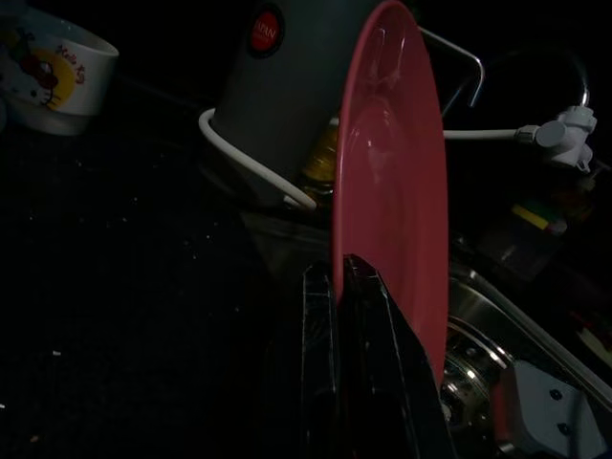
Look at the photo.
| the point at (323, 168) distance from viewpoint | 523 mm |
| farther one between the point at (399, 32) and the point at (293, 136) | The point at (293, 136) |
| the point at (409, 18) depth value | 165 mm |
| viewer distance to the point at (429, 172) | 242 mm |
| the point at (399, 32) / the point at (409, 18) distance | 7 mm |
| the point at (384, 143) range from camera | 200 mm |
